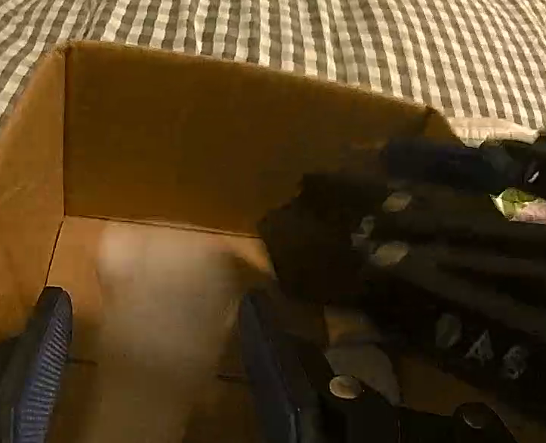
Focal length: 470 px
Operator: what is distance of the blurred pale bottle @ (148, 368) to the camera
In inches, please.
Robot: 7.8 inches.
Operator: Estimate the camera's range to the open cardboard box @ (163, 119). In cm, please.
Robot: 20.2 centimetres.
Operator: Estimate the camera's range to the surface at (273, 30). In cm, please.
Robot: 34.9 centimetres.
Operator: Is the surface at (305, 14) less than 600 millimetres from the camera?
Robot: Yes.
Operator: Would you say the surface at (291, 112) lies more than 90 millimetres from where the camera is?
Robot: Yes.
